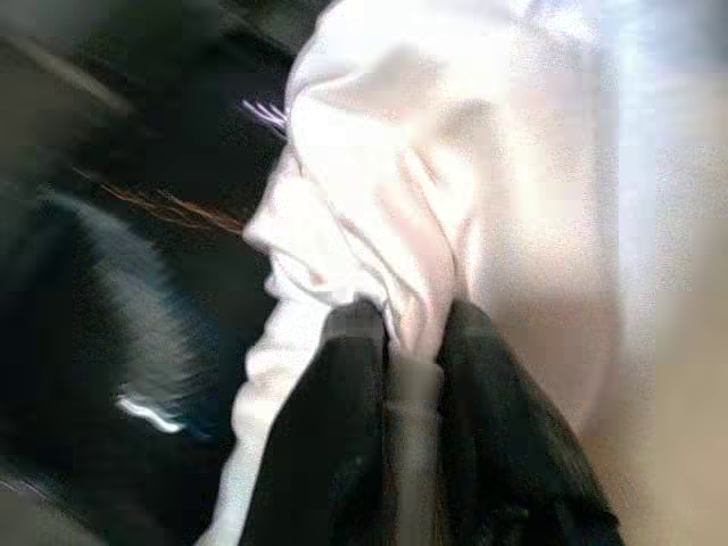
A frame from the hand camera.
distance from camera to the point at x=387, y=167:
10 centimeters.
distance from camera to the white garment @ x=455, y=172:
10 centimeters.
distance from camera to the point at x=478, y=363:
7 centimeters.
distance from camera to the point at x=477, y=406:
7 centimeters.
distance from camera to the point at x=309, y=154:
10 centimeters.
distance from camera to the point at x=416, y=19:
11 centimeters.
